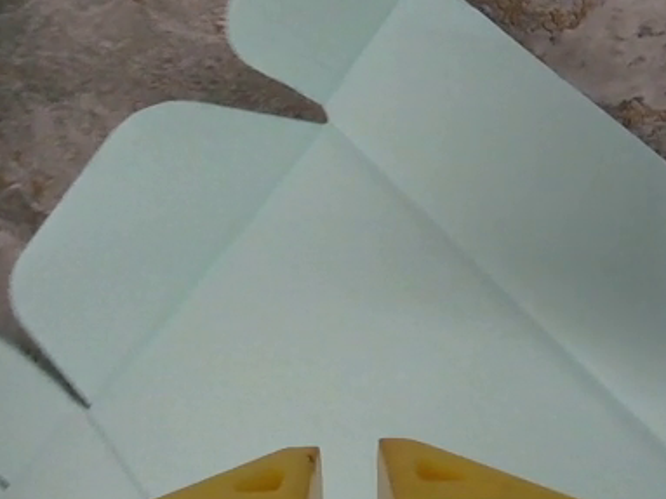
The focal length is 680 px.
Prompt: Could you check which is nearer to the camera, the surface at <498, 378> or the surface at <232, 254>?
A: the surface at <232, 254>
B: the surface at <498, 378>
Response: B

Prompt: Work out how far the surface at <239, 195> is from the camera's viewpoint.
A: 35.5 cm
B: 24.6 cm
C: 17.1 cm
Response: C

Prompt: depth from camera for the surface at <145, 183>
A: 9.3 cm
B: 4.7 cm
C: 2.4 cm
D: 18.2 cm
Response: D

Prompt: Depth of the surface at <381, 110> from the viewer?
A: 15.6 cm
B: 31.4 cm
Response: A

